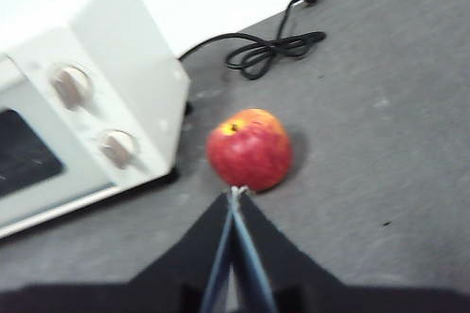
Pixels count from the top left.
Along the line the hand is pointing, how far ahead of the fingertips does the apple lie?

21.5cm or so.

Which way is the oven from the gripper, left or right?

Looks like left.

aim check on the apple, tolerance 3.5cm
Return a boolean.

False

